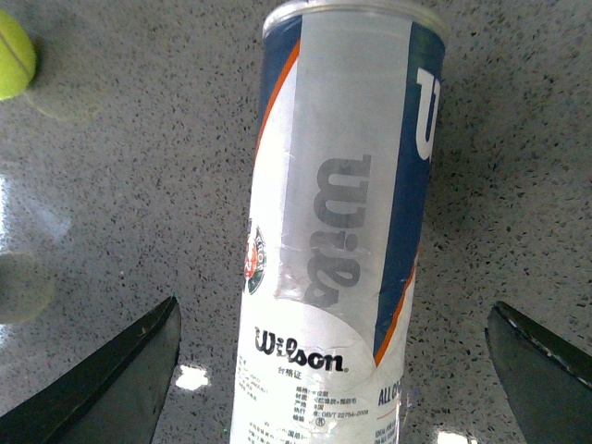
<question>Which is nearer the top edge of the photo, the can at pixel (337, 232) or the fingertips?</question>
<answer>the can at pixel (337, 232)</answer>
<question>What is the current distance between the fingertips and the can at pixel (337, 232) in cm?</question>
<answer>approx. 2.8 centimeters</answer>
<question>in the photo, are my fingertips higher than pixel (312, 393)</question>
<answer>yes</answer>
